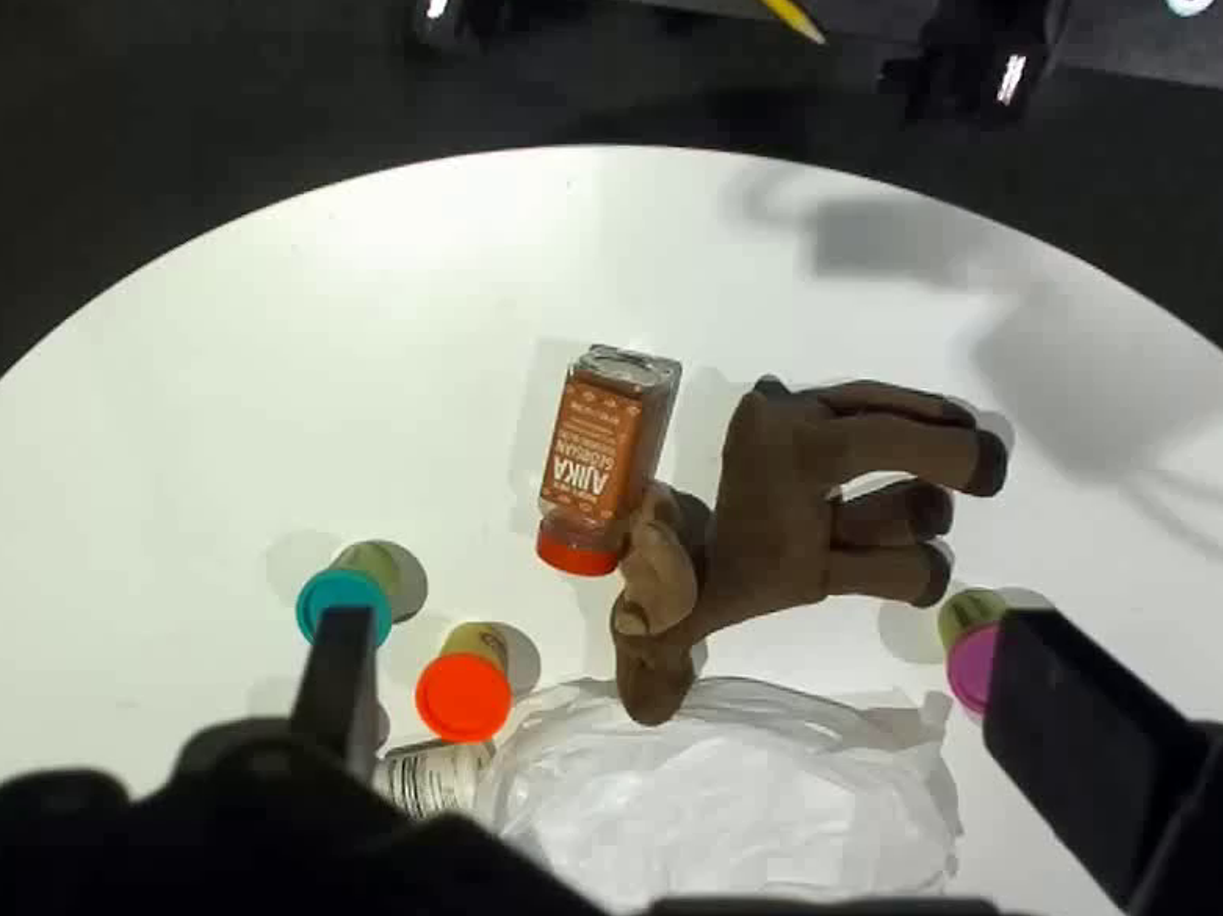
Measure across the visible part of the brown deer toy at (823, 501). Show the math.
True size ≈ 19.2 cm
Edges: (622, 589), (991, 429)
Size in the image = √((991 - 622)² + (589 - 429)²) = 402 px
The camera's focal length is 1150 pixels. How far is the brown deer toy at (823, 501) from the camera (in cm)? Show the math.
Depth = focal length · true size / size in the image = 1150 · 19.2 / 402 = 54.9 cm
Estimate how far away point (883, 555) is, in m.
0.56
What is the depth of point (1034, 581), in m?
0.59
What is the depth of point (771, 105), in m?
1.26
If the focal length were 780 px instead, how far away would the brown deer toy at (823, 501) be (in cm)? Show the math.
Depth = focal length · true size / size in the image = 780 · 19.2 / 402 = 37.3 cm
